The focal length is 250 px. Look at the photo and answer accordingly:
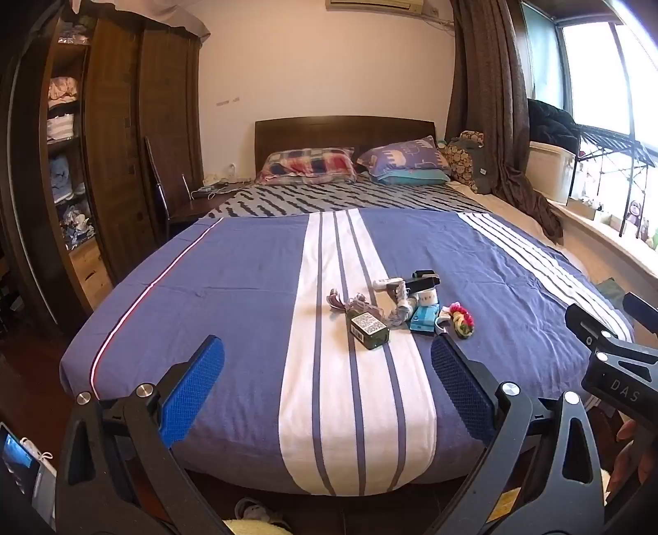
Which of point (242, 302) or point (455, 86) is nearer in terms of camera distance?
point (242, 302)

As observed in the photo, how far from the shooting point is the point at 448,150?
1649 millimetres

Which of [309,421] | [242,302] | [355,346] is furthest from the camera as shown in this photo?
[242,302]

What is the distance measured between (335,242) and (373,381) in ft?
1.603

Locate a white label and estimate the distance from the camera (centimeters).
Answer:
(369, 330), 37.1 centimeters

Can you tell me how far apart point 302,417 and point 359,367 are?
0.110m

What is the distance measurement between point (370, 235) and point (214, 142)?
1848 millimetres

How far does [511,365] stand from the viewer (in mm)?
299

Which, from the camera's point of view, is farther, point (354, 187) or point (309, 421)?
point (354, 187)

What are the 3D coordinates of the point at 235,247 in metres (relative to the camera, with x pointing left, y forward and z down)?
(0.289, 0.736, -0.054)

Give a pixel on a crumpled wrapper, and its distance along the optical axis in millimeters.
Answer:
[337, 299], 452 millimeters

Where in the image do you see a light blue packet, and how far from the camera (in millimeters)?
(422, 320), 388 millimeters

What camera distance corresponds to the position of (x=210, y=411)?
0.278 meters

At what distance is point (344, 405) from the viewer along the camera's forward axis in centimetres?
28.6

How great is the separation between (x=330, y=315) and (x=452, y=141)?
1851mm

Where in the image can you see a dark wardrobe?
[123, 144]

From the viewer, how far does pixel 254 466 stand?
0.257 m

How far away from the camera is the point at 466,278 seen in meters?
0.535

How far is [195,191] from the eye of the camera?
5.612 feet

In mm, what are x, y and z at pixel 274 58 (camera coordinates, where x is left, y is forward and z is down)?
(449, 1525, -1695)

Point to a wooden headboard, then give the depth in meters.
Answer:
[343, 127], 1.769 meters

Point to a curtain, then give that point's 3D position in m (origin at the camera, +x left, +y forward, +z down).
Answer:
(489, 103), at (-1.041, 1.153, -1.058)

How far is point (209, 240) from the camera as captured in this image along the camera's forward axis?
787 millimetres
